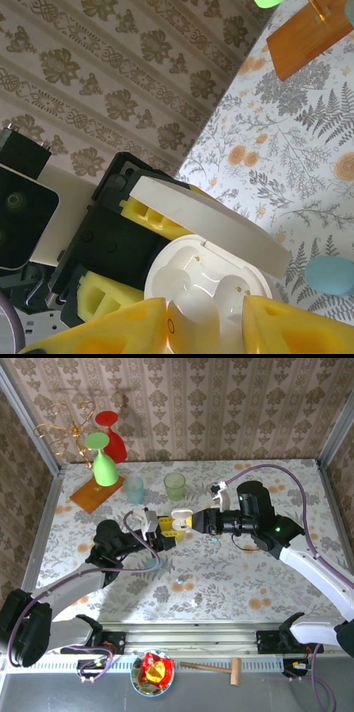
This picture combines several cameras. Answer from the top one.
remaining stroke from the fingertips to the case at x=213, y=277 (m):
0.018
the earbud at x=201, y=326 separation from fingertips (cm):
1.1
